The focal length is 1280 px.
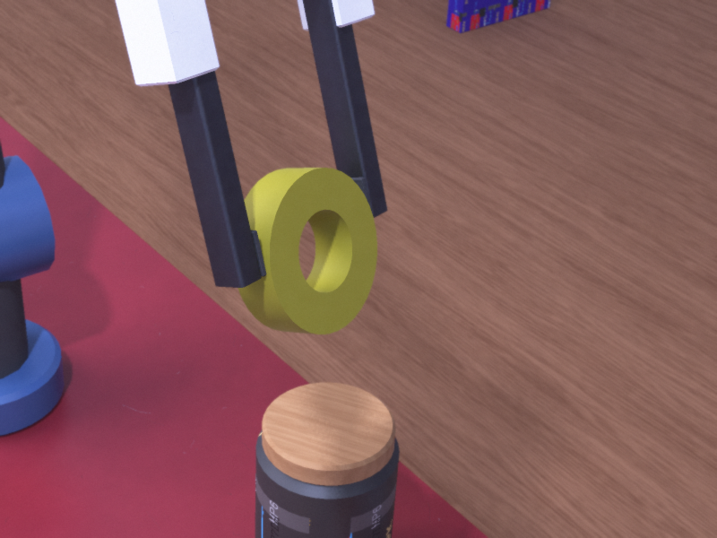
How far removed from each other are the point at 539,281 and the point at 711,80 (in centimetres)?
102.2

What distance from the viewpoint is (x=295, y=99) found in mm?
2810

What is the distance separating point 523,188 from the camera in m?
2.534

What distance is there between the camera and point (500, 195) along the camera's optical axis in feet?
8.221

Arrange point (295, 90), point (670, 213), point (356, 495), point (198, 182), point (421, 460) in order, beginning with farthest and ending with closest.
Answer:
point (295, 90)
point (670, 213)
point (421, 460)
point (356, 495)
point (198, 182)

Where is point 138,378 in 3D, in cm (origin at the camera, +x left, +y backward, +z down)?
(16.7, -96.8, 8.3)

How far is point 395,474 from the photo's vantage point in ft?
2.436

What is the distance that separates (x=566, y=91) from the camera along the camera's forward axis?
2.918 metres

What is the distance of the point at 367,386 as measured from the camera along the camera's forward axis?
198.8 cm

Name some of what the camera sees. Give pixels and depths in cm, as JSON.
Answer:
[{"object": "jar", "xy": [326, 464], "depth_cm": 70.7}]

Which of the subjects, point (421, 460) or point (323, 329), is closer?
point (323, 329)

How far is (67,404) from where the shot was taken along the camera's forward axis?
93.9cm

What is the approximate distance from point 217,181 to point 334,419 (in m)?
0.317

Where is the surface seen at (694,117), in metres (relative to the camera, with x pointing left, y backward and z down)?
(-0.745, -2.841, -0.335)

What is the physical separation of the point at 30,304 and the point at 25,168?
0.685ft

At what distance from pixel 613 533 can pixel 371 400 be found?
3.571ft

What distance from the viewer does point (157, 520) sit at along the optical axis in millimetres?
846

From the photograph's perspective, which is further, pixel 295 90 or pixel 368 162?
pixel 295 90
